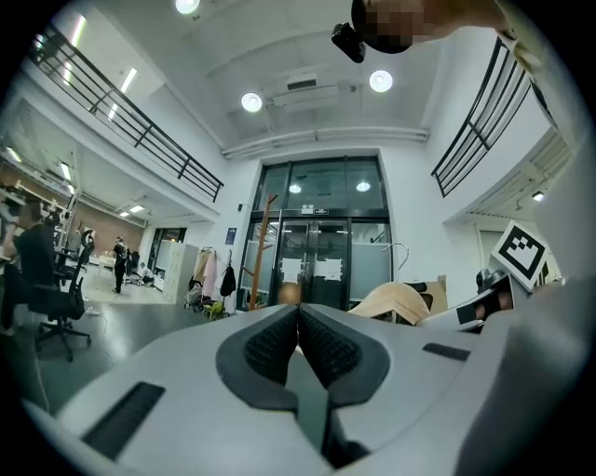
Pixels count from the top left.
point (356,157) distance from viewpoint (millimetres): 3819
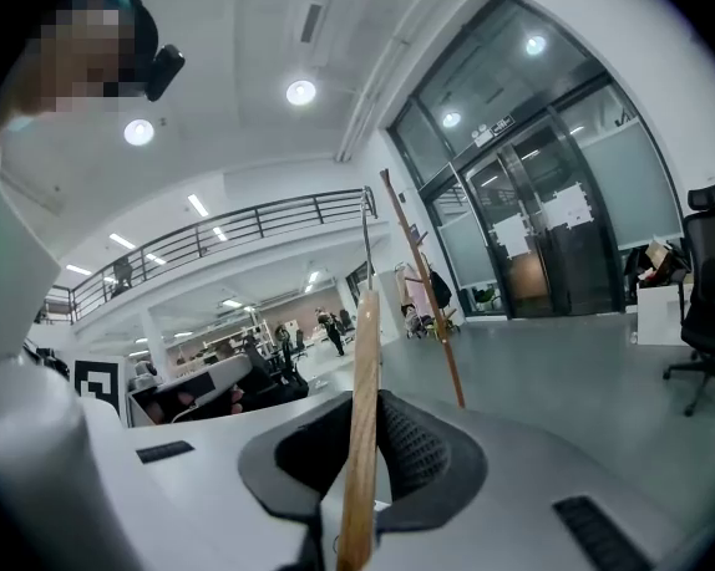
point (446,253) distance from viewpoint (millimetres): 3571
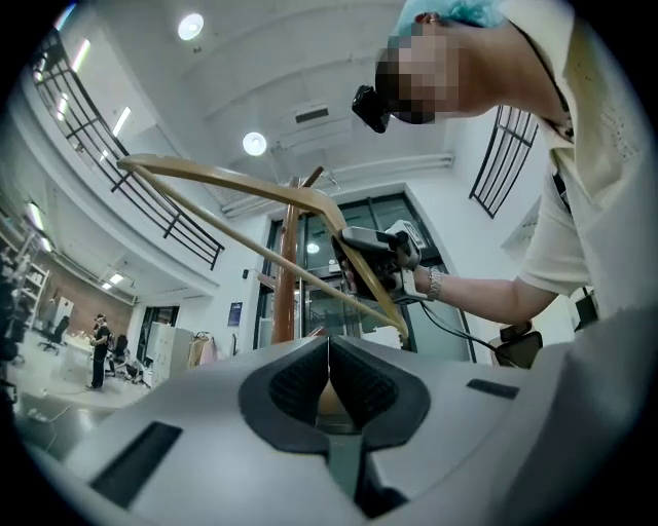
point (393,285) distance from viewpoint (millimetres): 286
